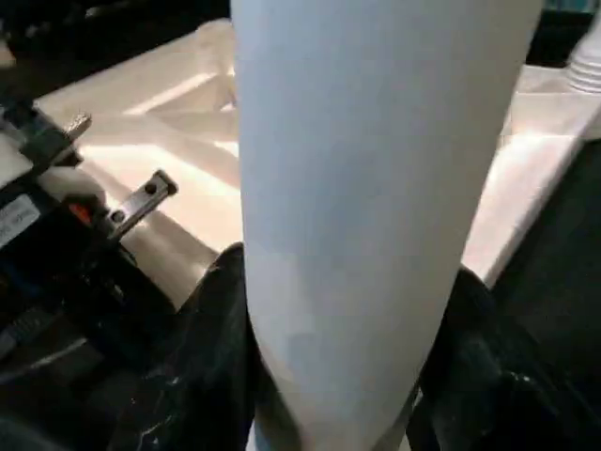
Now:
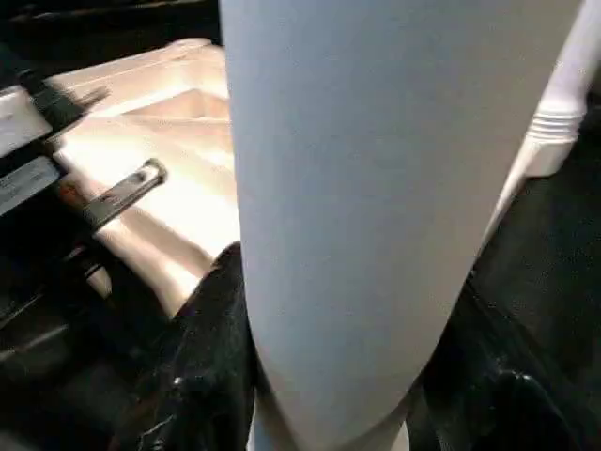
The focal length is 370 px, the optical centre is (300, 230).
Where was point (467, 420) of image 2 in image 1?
on the gripper
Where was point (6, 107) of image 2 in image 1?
out of view
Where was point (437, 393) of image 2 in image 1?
on the gripper
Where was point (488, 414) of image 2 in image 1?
on the gripper
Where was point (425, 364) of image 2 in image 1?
on the gripper
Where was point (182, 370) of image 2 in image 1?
on the gripper
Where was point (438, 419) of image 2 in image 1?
on the gripper
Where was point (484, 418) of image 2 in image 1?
on the gripper
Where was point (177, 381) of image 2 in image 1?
on the gripper
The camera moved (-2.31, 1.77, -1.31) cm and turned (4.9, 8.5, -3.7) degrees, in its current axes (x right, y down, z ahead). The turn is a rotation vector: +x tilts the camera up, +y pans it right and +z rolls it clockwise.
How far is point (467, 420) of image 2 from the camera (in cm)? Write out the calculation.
Match in image 1: it moves with the camera, so can't triangulate
Depth ≈ 6.5 cm
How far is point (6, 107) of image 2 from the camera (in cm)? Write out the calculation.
Match in image 1: out of view, so can't triangulate
Depth ≈ 12.5 cm
